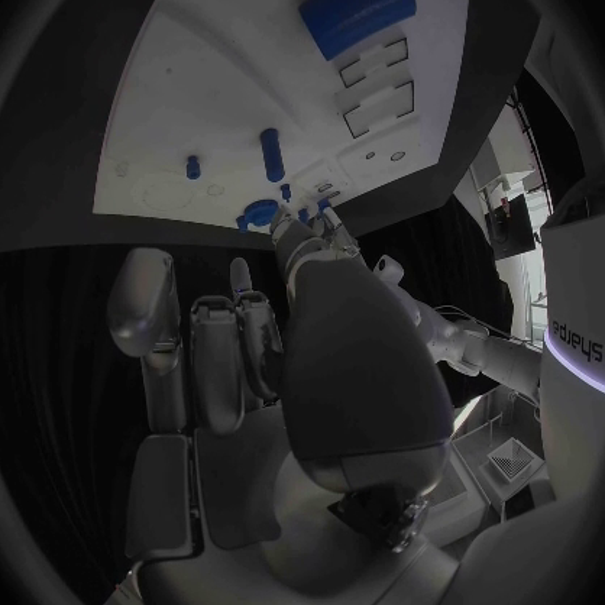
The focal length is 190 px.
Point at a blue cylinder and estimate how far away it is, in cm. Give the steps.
Position in the image: (269, 138)
Endpoints: (267, 129), (277, 182)
Span in the image = sqrt((277 - 267)^2 + (182 - 129)^2) = 54 px
True span: about 4.1 cm
Depth = focal length * true span / span in the image = 190 * 4.1 / 54 = 14.4 cm
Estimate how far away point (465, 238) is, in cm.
111.1
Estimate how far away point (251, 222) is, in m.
0.324
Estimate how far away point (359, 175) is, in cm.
27.7
